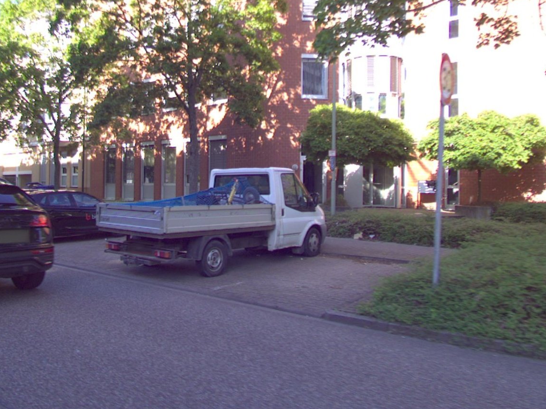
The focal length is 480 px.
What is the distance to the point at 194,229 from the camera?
773 centimetres

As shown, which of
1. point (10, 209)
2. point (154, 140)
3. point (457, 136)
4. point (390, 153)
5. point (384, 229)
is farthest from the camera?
point (154, 140)

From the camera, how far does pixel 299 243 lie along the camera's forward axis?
10256mm

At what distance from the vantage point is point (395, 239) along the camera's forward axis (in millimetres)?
12853

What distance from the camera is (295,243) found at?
10190 mm

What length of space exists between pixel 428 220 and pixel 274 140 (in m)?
10.1

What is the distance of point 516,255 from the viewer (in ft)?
20.8

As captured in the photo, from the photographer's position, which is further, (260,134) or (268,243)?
(260,134)

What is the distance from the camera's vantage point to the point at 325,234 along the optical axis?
11.1m

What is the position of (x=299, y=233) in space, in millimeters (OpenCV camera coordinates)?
(524, 593, 10221)

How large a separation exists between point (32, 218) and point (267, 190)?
510cm

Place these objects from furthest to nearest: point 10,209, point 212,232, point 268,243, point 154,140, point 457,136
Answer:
point 154,140, point 457,136, point 268,243, point 212,232, point 10,209

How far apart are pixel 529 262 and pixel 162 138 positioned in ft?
71.6

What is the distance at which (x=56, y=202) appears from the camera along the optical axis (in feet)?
18.4

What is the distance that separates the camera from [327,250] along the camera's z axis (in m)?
10.9

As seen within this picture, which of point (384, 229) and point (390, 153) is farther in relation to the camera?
point (390, 153)

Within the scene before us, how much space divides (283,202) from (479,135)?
1089 centimetres

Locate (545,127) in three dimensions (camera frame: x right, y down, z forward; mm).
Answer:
(9634, -2725, 18240)

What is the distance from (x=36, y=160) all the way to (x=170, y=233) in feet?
99.5

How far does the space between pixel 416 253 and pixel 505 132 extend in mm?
9980

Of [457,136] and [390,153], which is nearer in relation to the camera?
[390,153]

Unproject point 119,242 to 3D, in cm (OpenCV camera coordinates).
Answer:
(-275, 67, 829)

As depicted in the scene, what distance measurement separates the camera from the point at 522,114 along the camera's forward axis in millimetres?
19526
